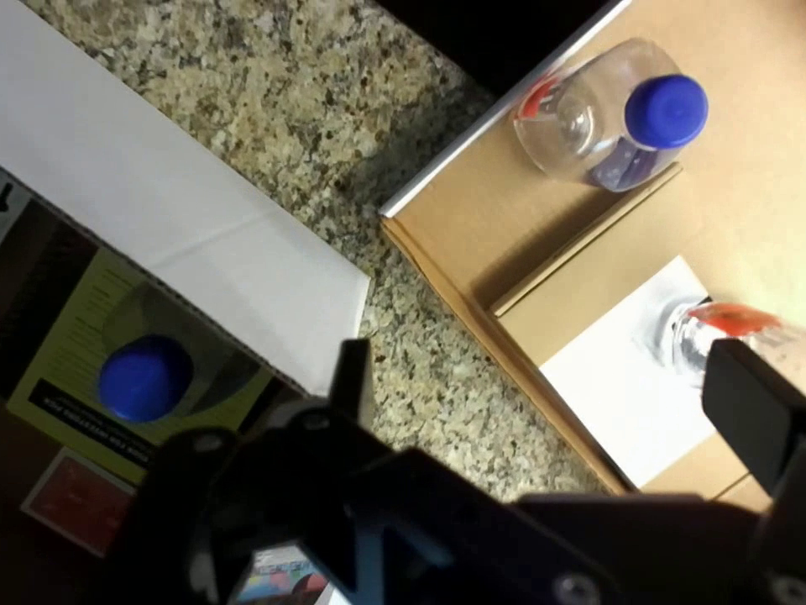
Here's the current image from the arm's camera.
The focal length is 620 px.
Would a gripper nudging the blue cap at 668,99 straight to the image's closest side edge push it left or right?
right

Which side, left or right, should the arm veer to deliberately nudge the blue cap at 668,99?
right

